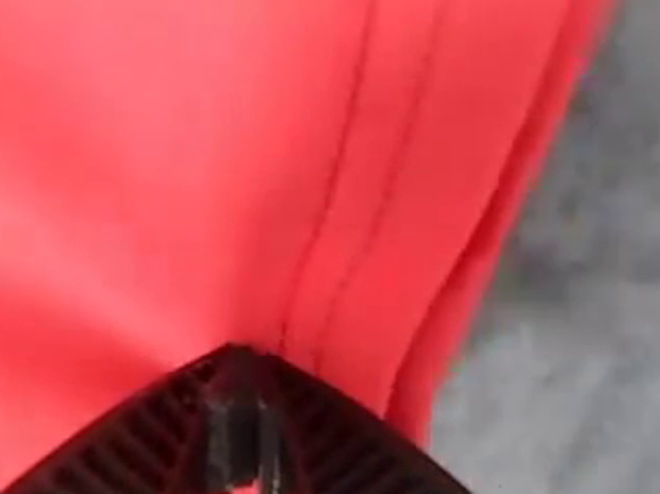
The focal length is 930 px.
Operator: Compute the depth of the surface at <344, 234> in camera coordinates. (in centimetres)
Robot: 11.7 cm
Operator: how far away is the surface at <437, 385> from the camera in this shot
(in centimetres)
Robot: 13.0 cm
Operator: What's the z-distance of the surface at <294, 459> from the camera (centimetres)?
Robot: 10.9 cm
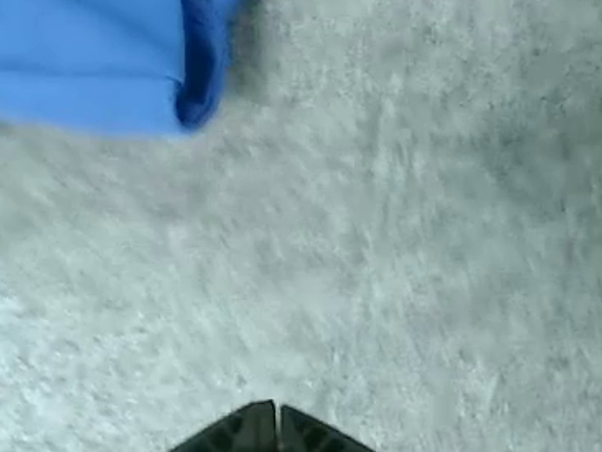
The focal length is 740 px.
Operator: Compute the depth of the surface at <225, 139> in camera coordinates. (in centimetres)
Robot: 24.8 cm
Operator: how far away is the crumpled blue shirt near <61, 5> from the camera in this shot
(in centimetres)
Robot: 20.2 cm
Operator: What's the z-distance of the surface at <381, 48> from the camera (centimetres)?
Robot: 23.9 cm
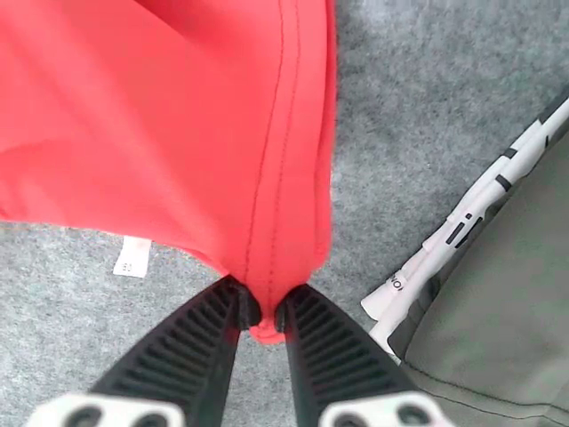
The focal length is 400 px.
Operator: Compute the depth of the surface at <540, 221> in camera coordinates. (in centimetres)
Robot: 15.8 cm
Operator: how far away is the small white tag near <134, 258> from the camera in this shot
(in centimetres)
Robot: 21.6 cm
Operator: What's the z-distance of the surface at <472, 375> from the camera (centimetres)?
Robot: 17.8 cm
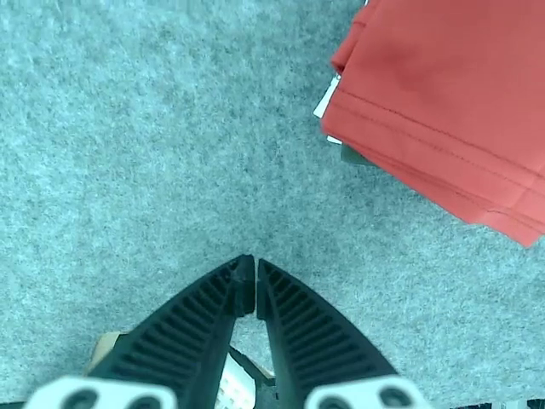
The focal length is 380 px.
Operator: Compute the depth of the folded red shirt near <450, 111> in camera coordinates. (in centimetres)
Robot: 15.8 cm
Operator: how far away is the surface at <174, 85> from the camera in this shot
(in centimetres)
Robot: 20.7 cm
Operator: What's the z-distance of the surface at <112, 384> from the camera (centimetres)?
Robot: 7.4 cm
